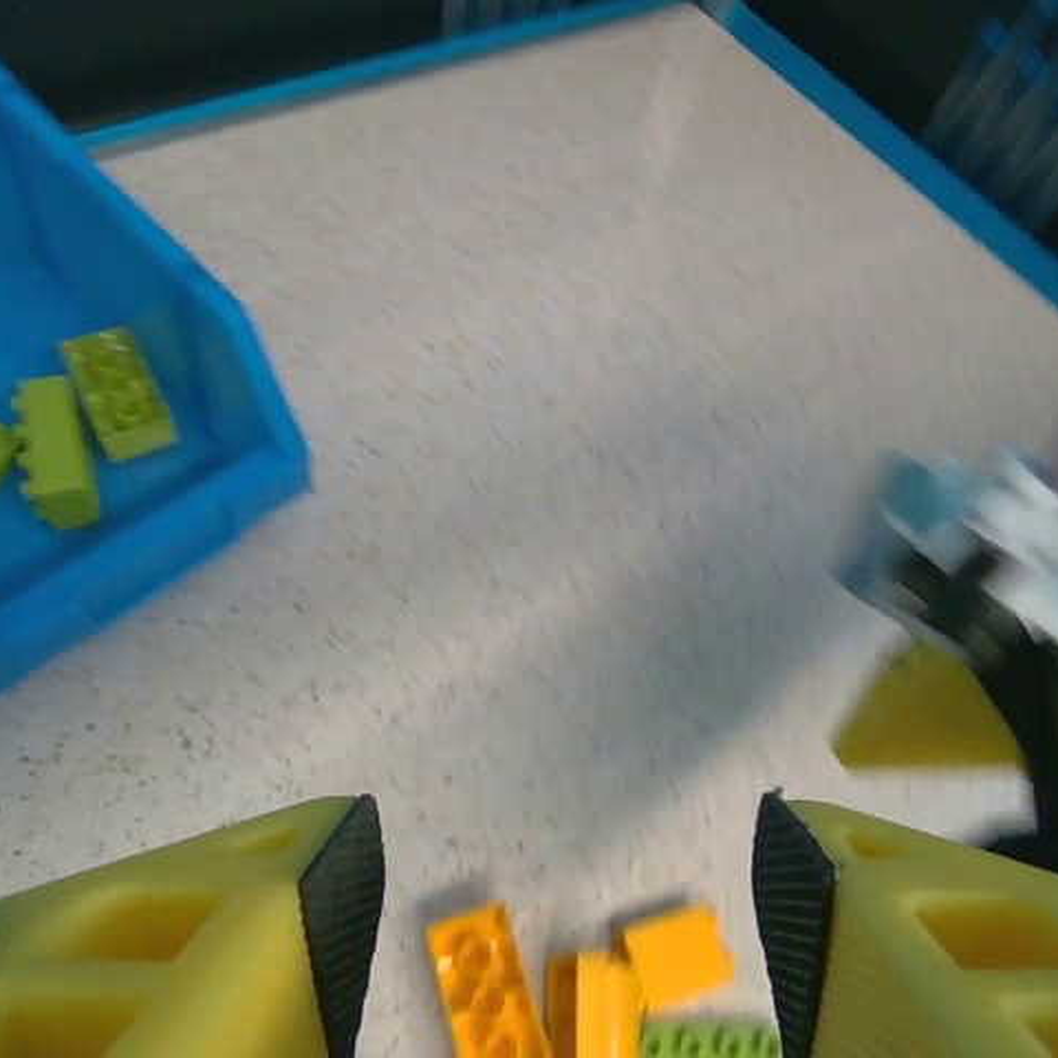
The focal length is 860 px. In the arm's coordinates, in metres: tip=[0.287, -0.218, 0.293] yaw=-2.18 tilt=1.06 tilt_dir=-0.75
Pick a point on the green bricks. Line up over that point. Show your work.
Green bricks: at (40, 422)
Going straight down, the gripper lands at: (403, 1007)
Error right in the picture ~ -0.186 m
Error up in the picture ~ 0.221 m
Picture right, in the arm's axes = (cos(yaw), sin(yaw)) = (cos(-2.18), sin(-2.18)) = (-0.572, -0.820)
Picture up, in the arm's axes = (-sin(yaw), cos(yaw)) = (0.820, -0.572)
Move = error right * picture right + error up * picture up = -0.186 * (-0.572, -0.820) + 0.221 * (0.820, -0.572) = (0.288, 0.026) m
Target = tip + move = (0.287, -0.218) + (0.288, 0.026) = (0.575, -0.192) m
Length of the move = sqrt(0.288**2 + 0.026**2) = 0.289 m
Lined up to begin with (within 0.02 m)? 0.289 >= 0.02, so no
